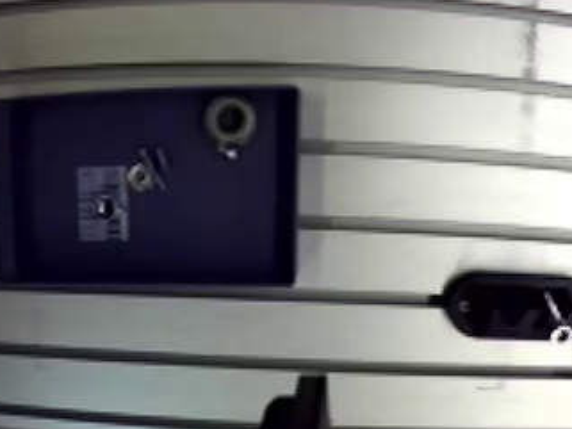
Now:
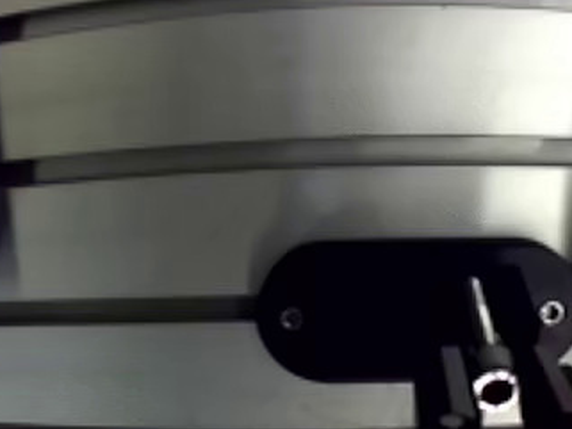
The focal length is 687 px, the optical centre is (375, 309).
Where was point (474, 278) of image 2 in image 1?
[547, 292]
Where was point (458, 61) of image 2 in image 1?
[546, 194]
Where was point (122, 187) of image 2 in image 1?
[385, 237]
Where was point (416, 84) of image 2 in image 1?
[527, 203]
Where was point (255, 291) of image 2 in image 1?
[444, 293]
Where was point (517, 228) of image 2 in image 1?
[566, 271]
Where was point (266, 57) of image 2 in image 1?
[463, 184]
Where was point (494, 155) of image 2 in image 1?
[557, 237]
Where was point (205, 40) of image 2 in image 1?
[435, 172]
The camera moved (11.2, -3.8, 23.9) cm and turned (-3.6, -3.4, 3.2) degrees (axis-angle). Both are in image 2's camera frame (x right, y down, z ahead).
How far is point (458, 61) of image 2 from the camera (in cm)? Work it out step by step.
Match in image 1: (546, 194)
Lens distortion: too large to triangulate
Depth ≈ 19.7 cm
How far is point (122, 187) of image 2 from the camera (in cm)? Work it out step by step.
Match in image 1: (385, 237)
Lens distortion: too large to triangulate
Depth ≈ 20.9 cm
